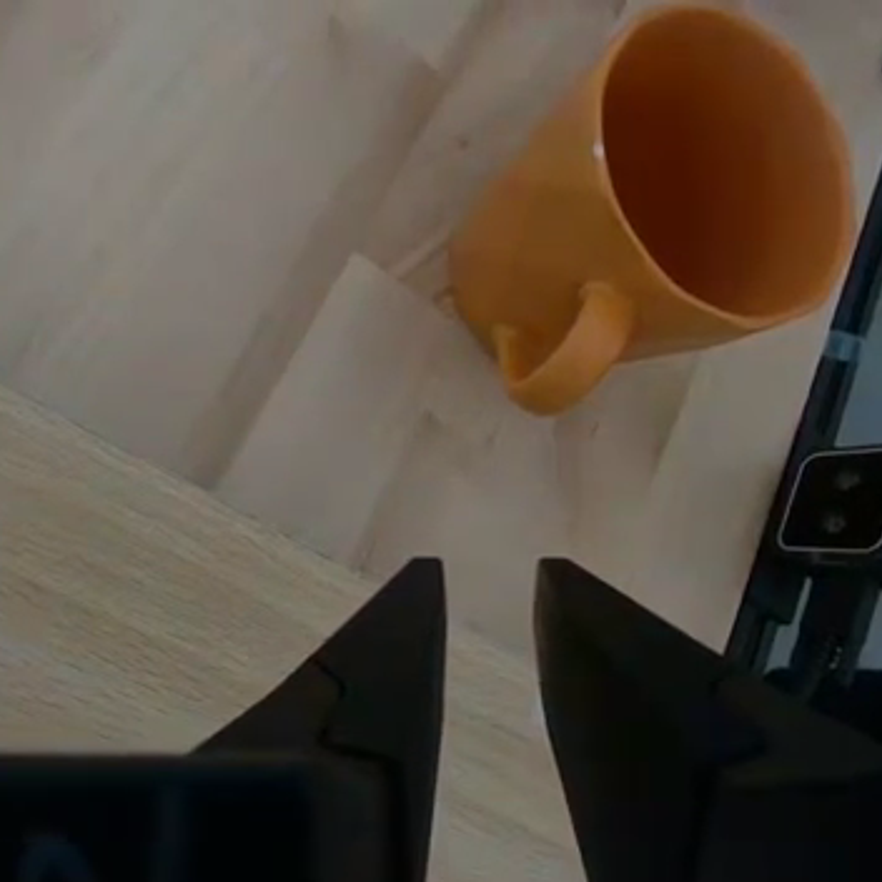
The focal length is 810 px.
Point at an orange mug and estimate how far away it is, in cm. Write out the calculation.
Position in the image: (705, 249)
Endpoints: (451, 273), (834, 119)
Apparent span = sqrt((834 - 451)^2 + (273 - 119)^2) = 413 px
Physical span: about 12.3 cm
Distance from the camera = focal length * physical span / apparent span = 810 * 12.3 / 413 = 24.1 cm
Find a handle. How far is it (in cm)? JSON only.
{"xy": [549, 384], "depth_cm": 21.2}
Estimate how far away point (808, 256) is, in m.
0.231
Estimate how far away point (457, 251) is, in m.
0.280
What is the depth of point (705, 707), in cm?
6.5
